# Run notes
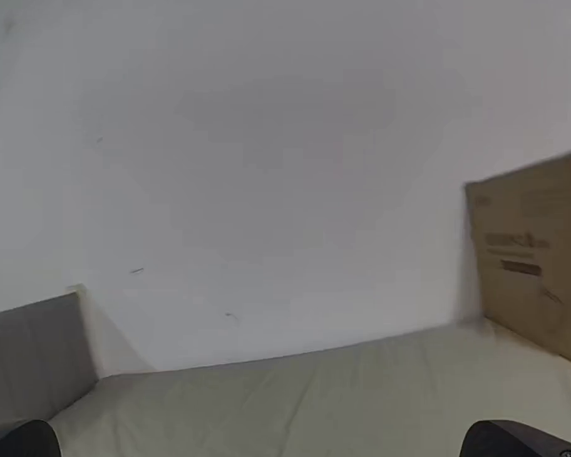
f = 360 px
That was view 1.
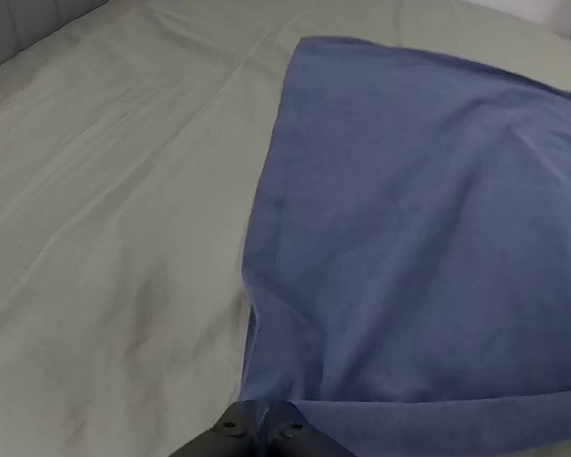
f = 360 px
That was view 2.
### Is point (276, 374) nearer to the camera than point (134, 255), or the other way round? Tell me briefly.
The closer one is point (276, 374).

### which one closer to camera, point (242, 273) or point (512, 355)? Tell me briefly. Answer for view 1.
Point (512, 355) is closer to the camera.

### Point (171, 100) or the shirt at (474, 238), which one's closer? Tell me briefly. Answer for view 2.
The shirt at (474, 238), it seems.

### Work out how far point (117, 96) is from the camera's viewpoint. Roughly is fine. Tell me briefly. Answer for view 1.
1.3 m, roughly.

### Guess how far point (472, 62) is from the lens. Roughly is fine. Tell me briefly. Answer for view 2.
I'd estimate 0.4 m.

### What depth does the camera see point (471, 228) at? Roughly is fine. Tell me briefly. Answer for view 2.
0.2 m or so.

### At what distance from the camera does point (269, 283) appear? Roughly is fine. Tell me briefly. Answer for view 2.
I'd say 0.2 m.

